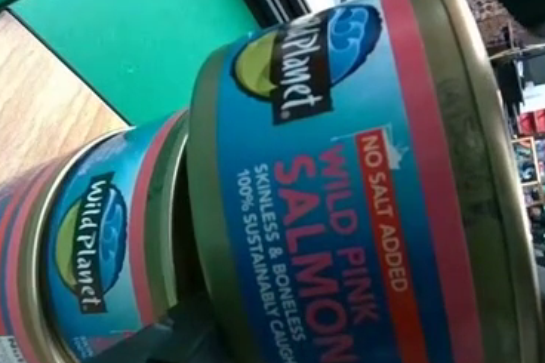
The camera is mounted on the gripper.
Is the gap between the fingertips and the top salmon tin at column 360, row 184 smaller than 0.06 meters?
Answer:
yes
